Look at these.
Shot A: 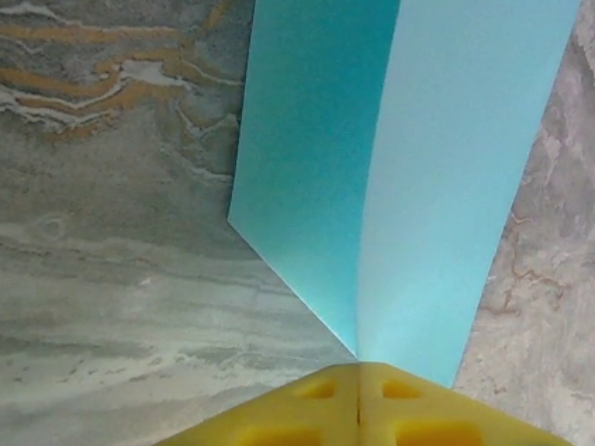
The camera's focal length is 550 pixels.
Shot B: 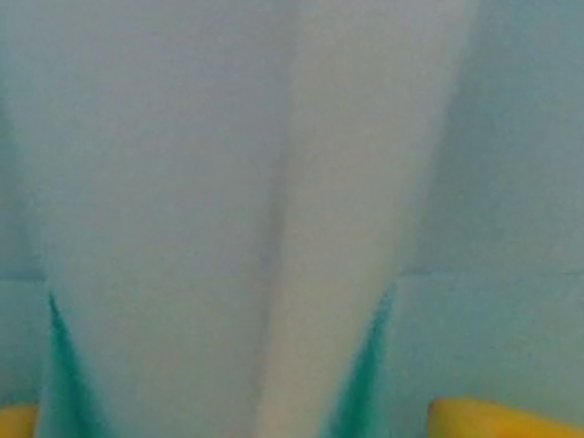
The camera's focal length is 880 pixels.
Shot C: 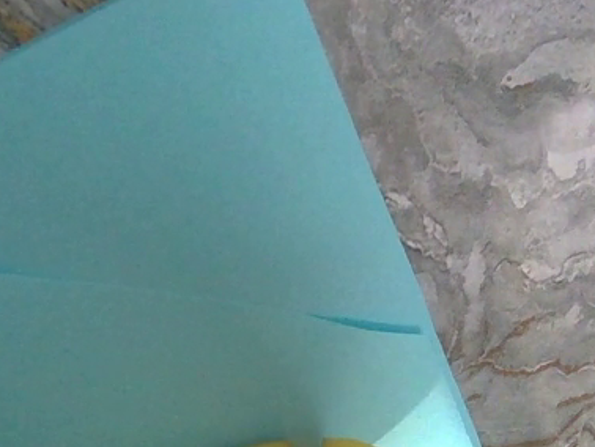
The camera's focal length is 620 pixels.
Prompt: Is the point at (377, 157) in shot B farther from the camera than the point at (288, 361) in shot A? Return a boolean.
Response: False

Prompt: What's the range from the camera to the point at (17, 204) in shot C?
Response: 0.065 metres.

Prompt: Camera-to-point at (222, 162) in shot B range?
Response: 0.086 metres.

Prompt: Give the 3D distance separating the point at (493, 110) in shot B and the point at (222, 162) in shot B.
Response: 0.029 metres.

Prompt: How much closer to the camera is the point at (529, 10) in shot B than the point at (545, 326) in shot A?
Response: 0.151 metres.

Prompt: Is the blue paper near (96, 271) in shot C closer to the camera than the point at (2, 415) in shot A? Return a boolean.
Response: True

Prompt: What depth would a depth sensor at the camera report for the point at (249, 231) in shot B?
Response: 0.088 metres.

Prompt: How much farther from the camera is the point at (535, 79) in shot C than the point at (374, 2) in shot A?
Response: 0.026 metres.

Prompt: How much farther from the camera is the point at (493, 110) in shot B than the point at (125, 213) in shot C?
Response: 0.021 metres.

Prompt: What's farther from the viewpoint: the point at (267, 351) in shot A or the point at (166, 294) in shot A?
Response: The point at (267, 351) in shot A.

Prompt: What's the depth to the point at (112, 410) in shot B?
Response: 0.097 metres.

